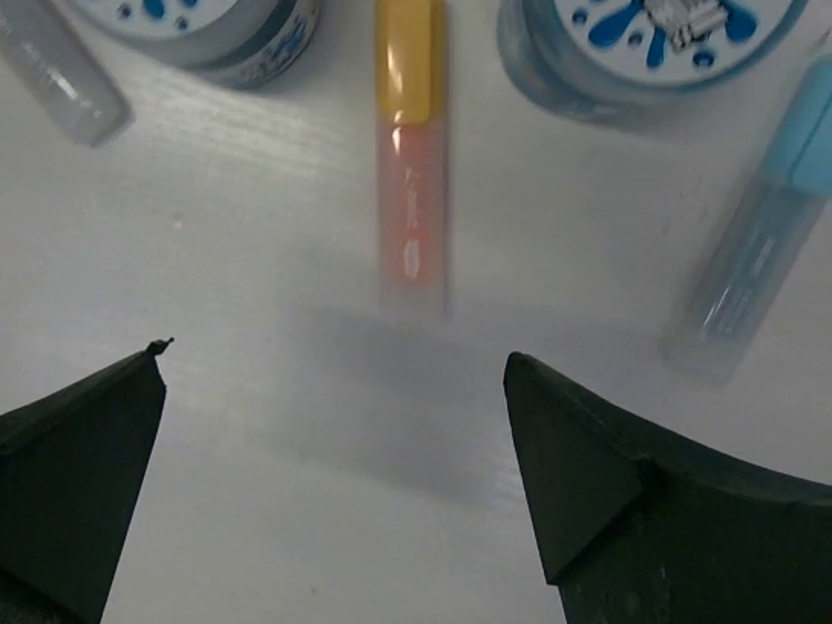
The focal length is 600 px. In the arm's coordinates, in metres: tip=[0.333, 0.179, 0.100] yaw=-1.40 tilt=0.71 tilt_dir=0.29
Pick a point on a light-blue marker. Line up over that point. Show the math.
Light-blue marker: pixel (762, 224)
Going straight down, the gripper lands at: (363, 304)
Error right in the picture ≈ 0.138 m
Error up in the picture ≈ 0.032 m
Picture right, in the arm's axes = (cos(yaw), sin(yaw)) = (cos(-1.40), sin(-1.40)) = (0.170, -0.985)
Picture up, in the arm's axes = (-sin(yaw), cos(yaw)) = (0.985, 0.170)
Move = error right × picture right + error up × picture up = 0.138 × (0.170, -0.985) + 0.032 × (0.985, 0.170) = (0.055, -0.130) m
New position = tip + move = (0.333, 0.179) + (0.055, -0.130) = (0.388, 0.049) m
Distance to move = √(0.055² + (-0.130)²) = 0.141 m
Lined up already (within 0.02 m)? 0.141 ≥ 0.02, so no
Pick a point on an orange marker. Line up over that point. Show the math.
Orange marker: pixel (411, 141)
Going straight down, the gripper lands at: (363, 304)
Error right in the picture ≈ 0.018 m
Error up in the picture ≈ 0.059 m
Picture right, in the arm's axes = (cos(yaw), sin(yaw)) = (cos(-1.40), sin(-1.40)) = (0.170, -0.985)
Picture up, in the arm's axes = (-sin(yaw), cos(yaw)) = (0.985, 0.170)
Move = error right × picture right + error up × picture up = 0.018 × (0.170, -0.985) + 0.059 × (0.985, 0.170) = (0.061, -0.008) m
New position = tip + move = (0.333, 0.179) + (0.061, -0.008) = (0.394, 0.171) m
Distance to move = √(0.061² + (-0.008)²) = 0.062 m
Lined up already (within 0.02 m)? 0.062 ≥ 0.02, so no
